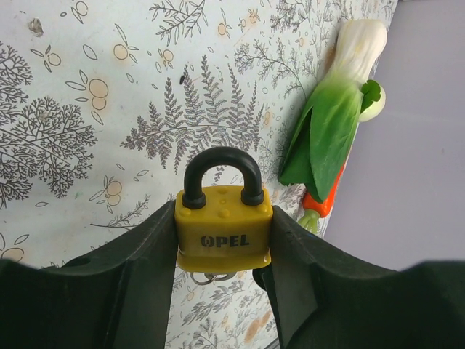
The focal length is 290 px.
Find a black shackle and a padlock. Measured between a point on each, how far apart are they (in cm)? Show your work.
Black shackle: at (211, 158), depth ≈ 11.4 cm
Padlock: at (223, 221), depth ≈ 12.1 cm
Difference in the image plane ≈ 2.7 cm
Depth difference = 12.1 − 11.4 = 0.7 cm
Straight-line distance = √(difference in the image plane² + depth difference²) = √(2.7² + 0.7²) = 2.8 cm
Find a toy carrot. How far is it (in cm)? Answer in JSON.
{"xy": [315, 210], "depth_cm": 42.4}
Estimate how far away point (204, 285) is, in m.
0.289
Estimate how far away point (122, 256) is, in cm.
8.1
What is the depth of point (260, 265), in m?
0.137
